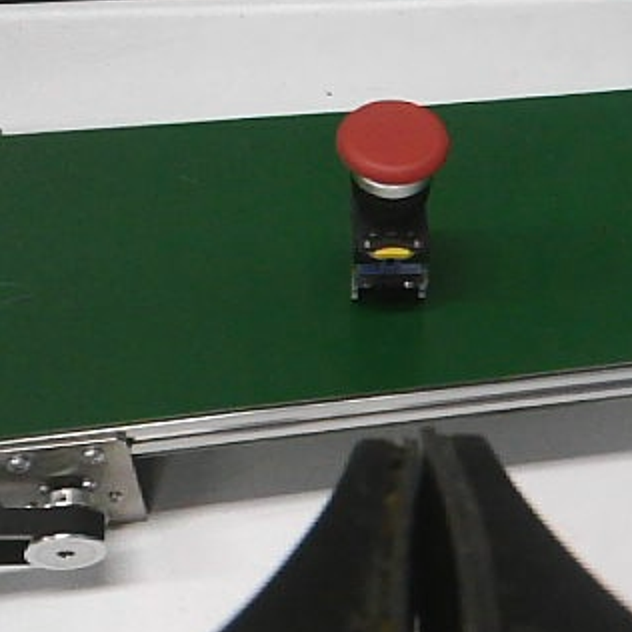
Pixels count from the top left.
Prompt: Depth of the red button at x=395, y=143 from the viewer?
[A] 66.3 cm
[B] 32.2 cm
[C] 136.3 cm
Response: [B]

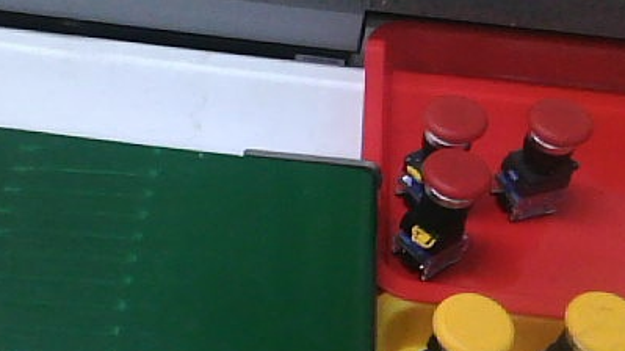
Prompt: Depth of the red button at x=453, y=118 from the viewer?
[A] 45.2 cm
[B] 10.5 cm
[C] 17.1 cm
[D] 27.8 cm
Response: [A]

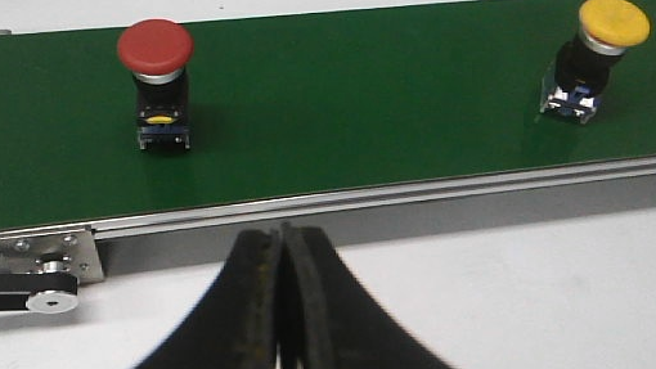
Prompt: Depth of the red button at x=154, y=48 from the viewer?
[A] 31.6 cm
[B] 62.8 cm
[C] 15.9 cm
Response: [A]

